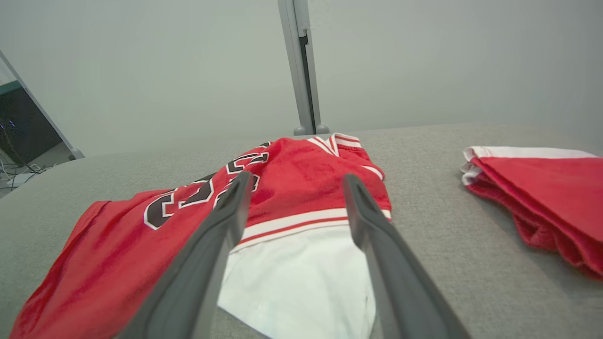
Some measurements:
Query: the depth at the spot at <361, 200>?
1: 423 mm 2: 198 mm 3: 93 mm
Result: 3
Query: Give an estimate of the distance between the spot at <147, 278> and the spot at <153, 242>.
1: 38 mm 2: 12 mm 3: 7 mm 4: 21 mm
Result: 1
Query: What's the depth to the spot at <388, 251>?
1: 21 mm 2: 72 mm 3: 39 mm
Result: 2
Query: Which object, the spot at <56, 32> or the spot at <147, 278>, has more distance to the camera?
1: the spot at <56, 32> 2: the spot at <147, 278>
Result: 1
Query: How far is the spot at <229, 317> away from the spot at <361, 200>?
1: 74 mm 2: 156 mm
Result: 2
Query: From this vantage point, how far off is the spot at <153, 242>?
1: 132 mm 2: 48 mm 3: 219 mm 4: 80 mm
Result: 3
Query: Please report the distance between the lens and the spot at <229, 317>.
1: 81 mm 2: 177 mm
Result: 2
Query: Camera distance of the spot at <310, 215>?
1: 222 mm 2: 350 mm
Result: 1
